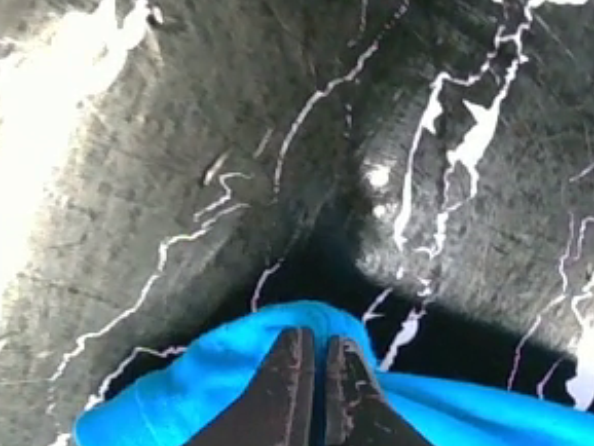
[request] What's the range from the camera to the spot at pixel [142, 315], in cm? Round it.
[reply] Somewhere near 21 cm.
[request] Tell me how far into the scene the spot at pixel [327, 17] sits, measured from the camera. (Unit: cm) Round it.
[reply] About 19 cm from the camera.
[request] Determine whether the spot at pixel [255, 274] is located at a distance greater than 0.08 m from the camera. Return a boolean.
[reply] True
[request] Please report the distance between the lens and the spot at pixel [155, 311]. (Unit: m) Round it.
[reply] The spot at pixel [155, 311] sits about 0.21 m away.
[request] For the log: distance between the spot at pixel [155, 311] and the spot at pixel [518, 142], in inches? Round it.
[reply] Best guess: 4 in.
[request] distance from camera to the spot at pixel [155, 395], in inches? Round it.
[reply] 8 in or so.
